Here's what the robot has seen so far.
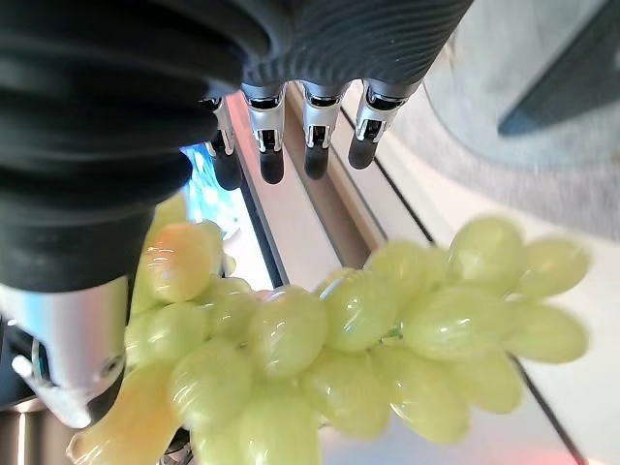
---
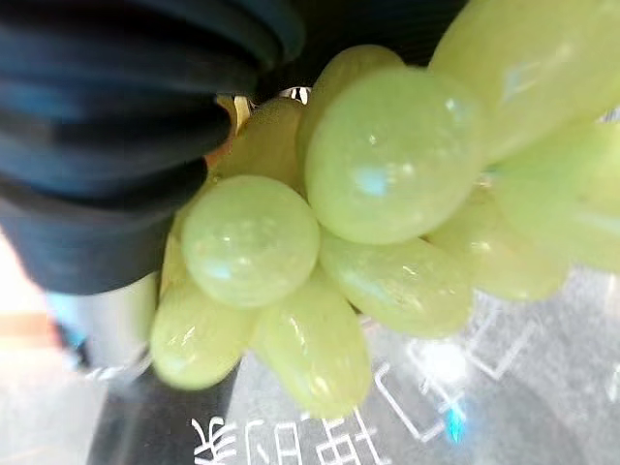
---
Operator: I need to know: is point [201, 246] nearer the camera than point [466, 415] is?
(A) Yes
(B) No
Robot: A
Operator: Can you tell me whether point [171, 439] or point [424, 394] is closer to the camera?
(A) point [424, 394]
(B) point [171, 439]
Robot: A
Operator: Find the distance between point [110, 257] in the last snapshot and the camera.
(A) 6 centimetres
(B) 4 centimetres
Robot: A
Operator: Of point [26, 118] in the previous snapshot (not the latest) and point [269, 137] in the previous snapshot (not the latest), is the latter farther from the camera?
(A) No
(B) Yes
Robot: B
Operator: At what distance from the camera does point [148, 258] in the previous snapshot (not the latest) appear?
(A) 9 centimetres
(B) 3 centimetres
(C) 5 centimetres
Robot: A
